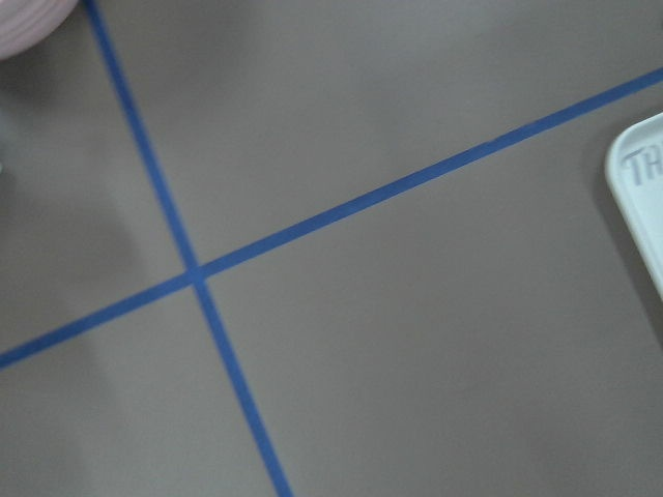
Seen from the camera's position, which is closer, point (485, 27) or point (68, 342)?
point (68, 342)

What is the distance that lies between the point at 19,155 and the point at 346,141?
0.236m

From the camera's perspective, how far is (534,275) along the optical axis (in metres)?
0.355

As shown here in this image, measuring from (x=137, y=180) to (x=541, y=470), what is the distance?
1.173ft

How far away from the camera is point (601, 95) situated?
1.198 ft

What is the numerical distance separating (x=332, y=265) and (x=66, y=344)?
0.637 ft

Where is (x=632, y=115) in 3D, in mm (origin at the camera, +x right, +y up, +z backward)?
(229, 104, -366)

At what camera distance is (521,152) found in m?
0.361

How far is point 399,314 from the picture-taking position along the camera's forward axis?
0.349 metres

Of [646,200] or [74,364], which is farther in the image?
[646,200]

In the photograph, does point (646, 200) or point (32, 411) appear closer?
point (32, 411)

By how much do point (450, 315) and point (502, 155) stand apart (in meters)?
0.126

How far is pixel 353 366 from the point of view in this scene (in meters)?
0.345

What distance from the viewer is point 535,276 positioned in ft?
1.165

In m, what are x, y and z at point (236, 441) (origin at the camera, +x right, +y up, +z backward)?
(-0.067, -0.133, -0.337)

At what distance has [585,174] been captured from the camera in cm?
36.2

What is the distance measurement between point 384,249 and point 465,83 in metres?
0.140

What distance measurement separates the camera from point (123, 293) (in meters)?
0.341

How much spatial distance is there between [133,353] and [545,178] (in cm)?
32.6

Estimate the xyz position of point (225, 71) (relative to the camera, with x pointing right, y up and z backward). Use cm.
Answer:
(-7.9, 13.2, -35.5)

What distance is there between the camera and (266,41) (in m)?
0.357
